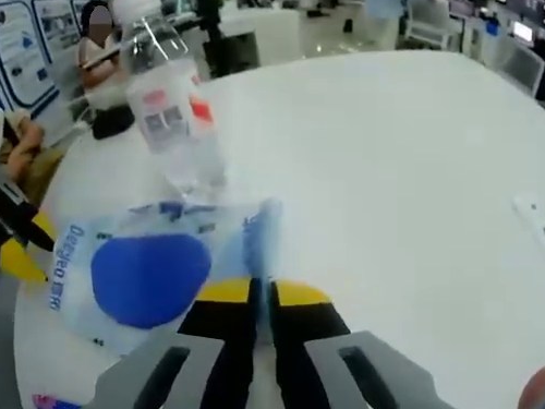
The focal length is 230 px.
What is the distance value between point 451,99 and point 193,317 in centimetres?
43.9

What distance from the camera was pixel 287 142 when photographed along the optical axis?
0.24 meters

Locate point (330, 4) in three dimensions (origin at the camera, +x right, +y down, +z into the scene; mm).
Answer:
(1233, -3877, 3195)

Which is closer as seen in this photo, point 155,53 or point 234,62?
point 155,53

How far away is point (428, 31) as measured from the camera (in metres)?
1.44

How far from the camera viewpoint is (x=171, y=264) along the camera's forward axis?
147 millimetres

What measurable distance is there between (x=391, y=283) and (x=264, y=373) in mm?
96

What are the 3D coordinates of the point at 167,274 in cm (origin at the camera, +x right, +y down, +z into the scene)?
(-7.1, 4.9, 14.2)

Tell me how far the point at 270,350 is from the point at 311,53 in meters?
3.50

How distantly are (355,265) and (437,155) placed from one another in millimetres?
159

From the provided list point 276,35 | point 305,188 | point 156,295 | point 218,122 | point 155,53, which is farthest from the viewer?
point 276,35

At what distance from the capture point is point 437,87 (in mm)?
300

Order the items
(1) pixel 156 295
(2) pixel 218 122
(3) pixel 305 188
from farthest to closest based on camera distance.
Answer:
(2) pixel 218 122
(3) pixel 305 188
(1) pixel 156 295

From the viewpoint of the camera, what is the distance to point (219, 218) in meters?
0.17

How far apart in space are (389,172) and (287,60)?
1816mm

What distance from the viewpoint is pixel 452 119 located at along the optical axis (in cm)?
23.6

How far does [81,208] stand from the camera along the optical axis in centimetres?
20.8

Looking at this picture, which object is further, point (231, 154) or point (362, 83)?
point (362, 83)

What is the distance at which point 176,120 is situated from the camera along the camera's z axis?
13.5cm

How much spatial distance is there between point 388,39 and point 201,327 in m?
2.86

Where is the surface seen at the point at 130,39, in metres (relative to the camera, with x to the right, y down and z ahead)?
(-0.088, -0.099, 0.095)

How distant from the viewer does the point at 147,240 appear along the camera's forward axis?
163 mm
